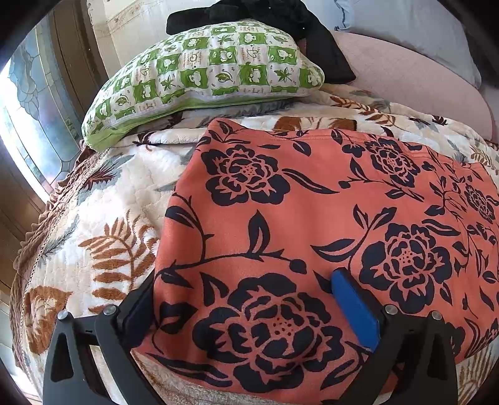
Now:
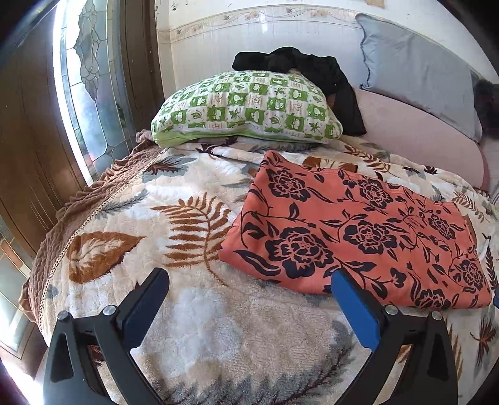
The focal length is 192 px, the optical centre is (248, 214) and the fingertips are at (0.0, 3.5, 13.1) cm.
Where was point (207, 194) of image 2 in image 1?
[130, 212]
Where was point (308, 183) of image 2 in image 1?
[284, 160]
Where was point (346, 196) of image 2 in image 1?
[353, 173]
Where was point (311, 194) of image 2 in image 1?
[291, 183]
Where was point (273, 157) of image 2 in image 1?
[219, 128]
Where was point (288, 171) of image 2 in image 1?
[247, 146]
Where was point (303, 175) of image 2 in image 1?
[274, 147]
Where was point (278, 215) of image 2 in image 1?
[224, 251]
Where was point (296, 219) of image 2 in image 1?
[264, 253]
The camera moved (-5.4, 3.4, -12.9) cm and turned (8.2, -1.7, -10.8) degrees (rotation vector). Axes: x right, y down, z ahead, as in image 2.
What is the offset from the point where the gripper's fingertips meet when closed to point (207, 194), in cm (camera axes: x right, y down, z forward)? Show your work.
In image 1: (130, 212)
Lens distortion: too large to triangulate
Depth ≈ 30.9 cm
Right of the camera = (x - centre x) × depth / focal length = (207 - 248) × 30.9 / 192 = -6.6 cm
Down from the camera = (y - centre y) × depth / focal length = (194 - 214) × 30.9 / 192 = -3.2 cm
Offset = (right, down, depth) - fingertips = (-6.6, -3.2, 30.9) - (0.0, 3.5, 13.1) = (-6.6, -6.7, 17.8) cm
Would the fingertips close on that exact spot? no
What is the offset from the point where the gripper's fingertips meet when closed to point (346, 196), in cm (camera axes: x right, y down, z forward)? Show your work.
In image 1: (353, 173)
Lens distortion: noticeable, but triangulation still works here
Without the rotation = (353, 173) rotated by (-8.2, 1.7, 10.8) degrees = (362, 221)
Shift in y = 221 - 196 = 25 px
Pixels from centre = 221 - 214 = 7 px
Depth = (focal length × move down - pixels from centre × move ahead) / shift = (192 × 3.4 - 7 × (-12.9)) / 25 = (652.8 - (-90.3)) / 25 = 743.1 / 25 = 29.7 cm
Right of the camera ≈ 16.8 cm
Down from the camera ≈ -3.0 cm
Offset = (right, down, depth) - fingertips = (16.8, -3.0, 29.7) - (0.0, 3.5, 13.1) = (16.8, -6.5, 16.6) cm
Would the fingertips close on that exact spot? no
